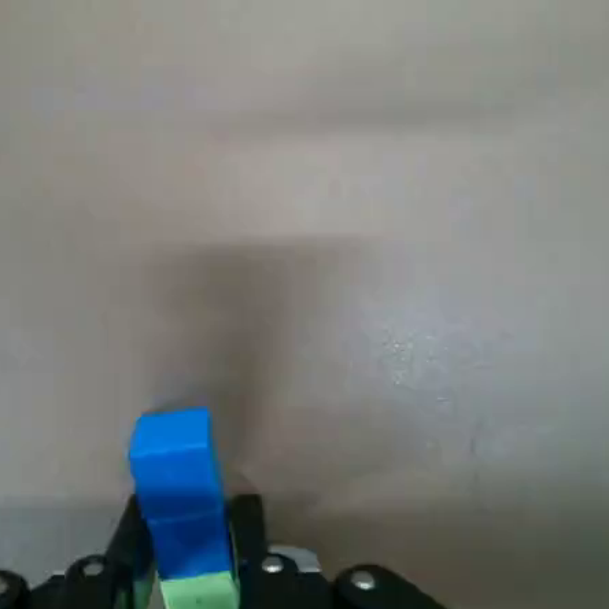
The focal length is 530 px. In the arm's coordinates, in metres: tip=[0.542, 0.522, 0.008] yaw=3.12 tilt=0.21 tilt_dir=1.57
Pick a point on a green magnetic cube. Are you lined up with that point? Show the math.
Green magnetic cube: pixel (199, 602)
Spot straight below the gripper: (201, 517)
Error right in the picture ~ 0.001 m
Error up in the picture ~ -0.005 m
Picture right, in the arm's axes = (cos(yaw), sin(yaw)) = (cos(3.12), sin(3.12)) = (-1.000, 0.022)
Picture up, in the arm's axes = (-sin(yaw), cos(yaw)) = (-0.022, -1.000)
Move = error right * picture right + error up * picture up = 0.001 * (-1.000, 0.022) + (-0.005) * (-0.022, -1.000) = (-0.001, 0.005) m
New position = tip + move = (0.542, 0.522) + (-0.001, 0.005) = (0.541, 0.527) m
Length of the move = sqrt((-0.001)**2 + 0.005**2) = 0.005 m
Lined up (within 0.02 m)? 0.005 < 0.02, so yes
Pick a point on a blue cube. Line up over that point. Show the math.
Blue cube: pixel (172, 458)
Spot straight below the gripper: (201, 517)
Error right in the picture ~ -0.005 m
Error up in the picture ~ 0.036 m
Picture right, in the arm's axes = (cos(yaw), sin(yaw)) = (cos(3.12), sin(3.12)) = (-1.000, 0.022)
Picture up, in the arm's axes = (-sin(yaw), cos(yaw)) = (-0.022, -1.000)
Move = error right * picture right + error up * picture up = -0.005 * (-1.000, 0.022) + 0.036 * (-0.022, -1.000) = (0.004, -0.036) m
New position = tip + move = (0.542, 0.522) + (0.004, -0.036) = (0.546, 0.486) m
Length of the move = sqrt(0.004**2 + (-0.036)**2) = 0.036 m
Lined up before the move (within 0.02 m)? 0.036 >= 0.02, so no
